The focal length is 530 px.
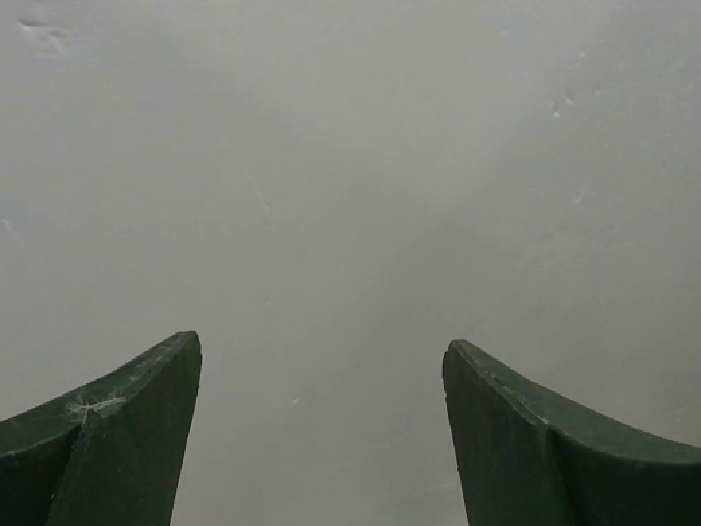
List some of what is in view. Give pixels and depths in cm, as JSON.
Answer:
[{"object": "wall", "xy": [328, 163], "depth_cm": 42.0}]

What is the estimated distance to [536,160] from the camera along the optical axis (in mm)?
465

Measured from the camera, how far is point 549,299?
513 millimetres

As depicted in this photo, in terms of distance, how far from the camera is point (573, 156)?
47.2 centimetres

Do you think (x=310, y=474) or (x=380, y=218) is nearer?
(x=380, y=218)

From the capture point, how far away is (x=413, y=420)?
51.8 centimetres

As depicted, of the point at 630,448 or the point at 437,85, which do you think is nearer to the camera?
the point at 630,448

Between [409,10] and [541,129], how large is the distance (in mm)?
150

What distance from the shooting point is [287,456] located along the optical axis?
19.44 inches

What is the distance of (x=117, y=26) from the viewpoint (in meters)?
0.355

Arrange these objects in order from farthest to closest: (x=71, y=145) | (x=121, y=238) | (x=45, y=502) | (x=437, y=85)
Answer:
(x=437, y=85) > (x=121, y=238) > (x=71, y=145) > (x=45, y=502)

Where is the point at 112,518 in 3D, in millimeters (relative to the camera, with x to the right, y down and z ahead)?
(-41, 44, 86)

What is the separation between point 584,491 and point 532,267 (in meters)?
0.449

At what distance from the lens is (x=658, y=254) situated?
52.9cm

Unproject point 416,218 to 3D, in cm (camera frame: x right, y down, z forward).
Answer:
(5.6, -3.7, 45.3)

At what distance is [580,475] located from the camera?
7.0 centimetres

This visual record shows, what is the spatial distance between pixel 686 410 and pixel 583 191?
0.322 m

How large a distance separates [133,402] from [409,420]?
1.481 feet
